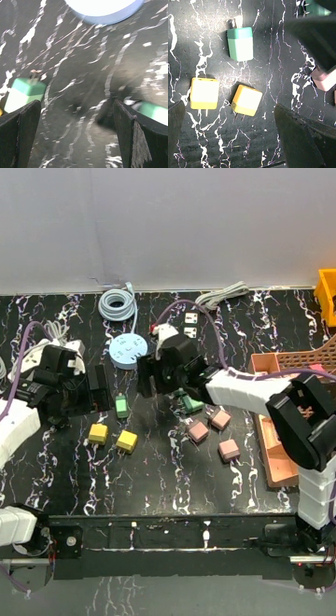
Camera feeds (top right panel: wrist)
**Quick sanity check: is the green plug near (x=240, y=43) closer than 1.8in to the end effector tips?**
nope

